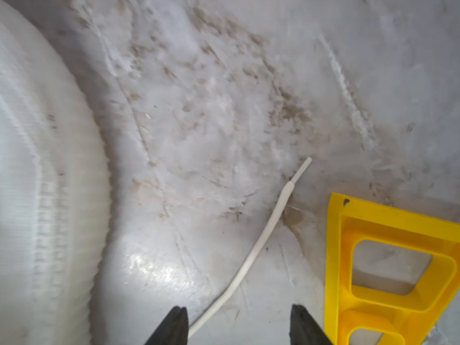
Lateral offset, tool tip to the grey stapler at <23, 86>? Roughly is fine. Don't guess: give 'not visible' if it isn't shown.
not visible
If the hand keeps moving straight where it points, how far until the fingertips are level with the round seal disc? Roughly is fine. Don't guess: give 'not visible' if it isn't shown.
not visible
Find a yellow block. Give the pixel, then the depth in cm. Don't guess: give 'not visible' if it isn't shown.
<406, 268>, 15 cm
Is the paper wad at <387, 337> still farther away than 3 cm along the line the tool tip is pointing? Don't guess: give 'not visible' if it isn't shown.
not visible
